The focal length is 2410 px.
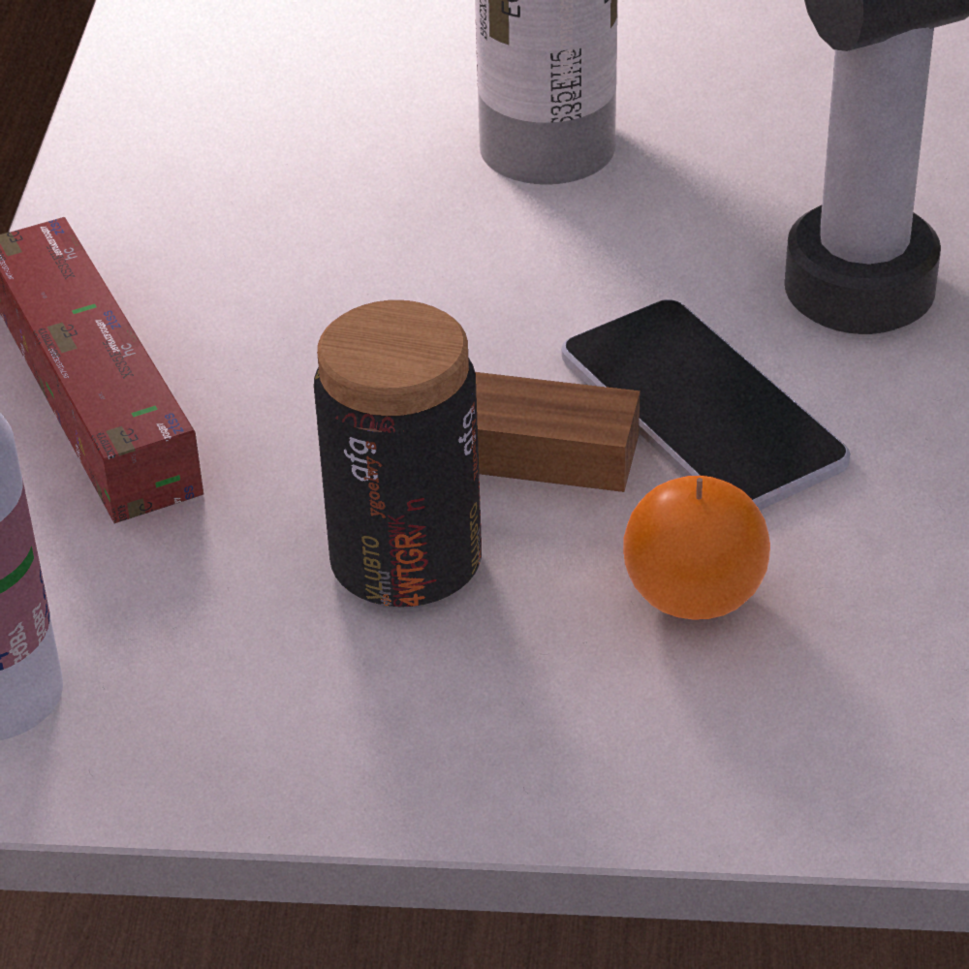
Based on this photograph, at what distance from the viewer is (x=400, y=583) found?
1055 mm

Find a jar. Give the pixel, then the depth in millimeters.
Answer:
(398, 453), 1005 millimeters

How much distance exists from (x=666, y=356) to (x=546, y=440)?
0.104 metres

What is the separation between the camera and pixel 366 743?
101.2cm

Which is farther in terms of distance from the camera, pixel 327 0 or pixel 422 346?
pixel 327 0

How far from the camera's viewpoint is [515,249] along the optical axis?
1.272m

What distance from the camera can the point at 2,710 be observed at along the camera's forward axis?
1.008 m

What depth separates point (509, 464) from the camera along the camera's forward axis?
3.708 feet

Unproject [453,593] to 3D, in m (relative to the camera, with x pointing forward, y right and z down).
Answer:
(1.070, -0.014, 0.048)

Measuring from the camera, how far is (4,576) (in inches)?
38.04

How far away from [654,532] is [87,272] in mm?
341

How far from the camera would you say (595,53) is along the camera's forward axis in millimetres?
1272

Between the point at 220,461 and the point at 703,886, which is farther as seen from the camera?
the point at 220,461

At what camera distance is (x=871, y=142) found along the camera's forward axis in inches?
45.27

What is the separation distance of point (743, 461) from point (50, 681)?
33.6 centimetres

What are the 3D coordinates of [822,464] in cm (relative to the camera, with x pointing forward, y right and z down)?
(112.5, 15.8, -0.9)

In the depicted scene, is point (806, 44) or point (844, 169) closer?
point (844, 169)

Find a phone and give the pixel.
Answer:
[707,403]

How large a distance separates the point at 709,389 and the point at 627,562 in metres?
0.152
